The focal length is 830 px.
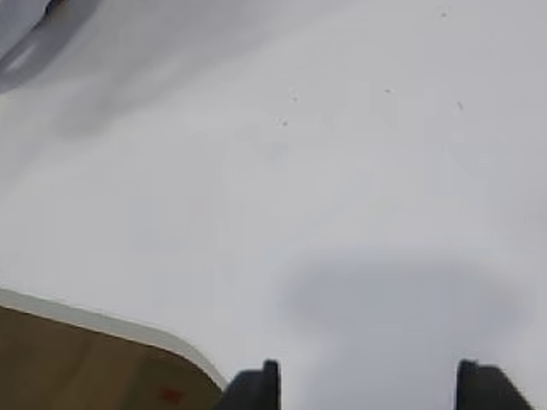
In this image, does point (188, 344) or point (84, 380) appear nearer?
point (188, 344)

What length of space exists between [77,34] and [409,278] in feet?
0.783

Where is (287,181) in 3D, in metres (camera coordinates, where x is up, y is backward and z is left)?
(0.012, -0.419, -0.007)

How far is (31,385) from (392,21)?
0.926m

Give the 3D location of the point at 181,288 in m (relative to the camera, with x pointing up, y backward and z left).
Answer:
(-0.038, -0.382, 0.041)

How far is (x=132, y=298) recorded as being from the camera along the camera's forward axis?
37.9 centimetres

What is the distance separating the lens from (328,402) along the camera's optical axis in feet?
1.129

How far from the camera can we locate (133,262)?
0.391 meters

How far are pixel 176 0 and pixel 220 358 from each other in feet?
0.784

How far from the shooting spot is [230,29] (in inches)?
19.34

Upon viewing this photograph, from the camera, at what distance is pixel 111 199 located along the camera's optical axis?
0.414 metres

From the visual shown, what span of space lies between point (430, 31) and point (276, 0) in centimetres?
9.3

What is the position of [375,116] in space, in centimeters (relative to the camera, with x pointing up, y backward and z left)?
(4.7, -44.6, -5.5)

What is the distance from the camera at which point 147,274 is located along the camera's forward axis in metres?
0.387

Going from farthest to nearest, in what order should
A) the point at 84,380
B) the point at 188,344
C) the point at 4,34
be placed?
the point at 84,380, the point at 4,34, the point at 188,344

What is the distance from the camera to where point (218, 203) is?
412 millimetres

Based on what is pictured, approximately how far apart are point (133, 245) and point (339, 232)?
0.096m

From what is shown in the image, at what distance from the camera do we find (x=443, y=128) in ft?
1.443

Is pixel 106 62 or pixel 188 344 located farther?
pixel 106 62

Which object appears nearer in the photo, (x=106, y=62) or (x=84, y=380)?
(x=106, y=62)

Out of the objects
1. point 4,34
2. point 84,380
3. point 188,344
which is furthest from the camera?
point 84,380

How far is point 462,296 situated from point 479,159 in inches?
3.41

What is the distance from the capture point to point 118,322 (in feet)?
1.230
